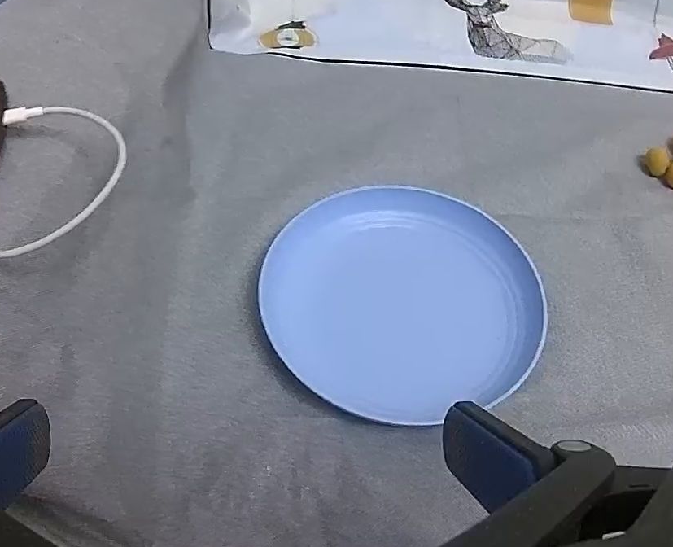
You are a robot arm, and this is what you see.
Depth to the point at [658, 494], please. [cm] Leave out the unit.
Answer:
7.8
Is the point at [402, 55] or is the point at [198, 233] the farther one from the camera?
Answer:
point at [402, 55]
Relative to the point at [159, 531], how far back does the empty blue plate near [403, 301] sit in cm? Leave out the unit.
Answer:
10.2
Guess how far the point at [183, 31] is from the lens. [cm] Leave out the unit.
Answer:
45.9
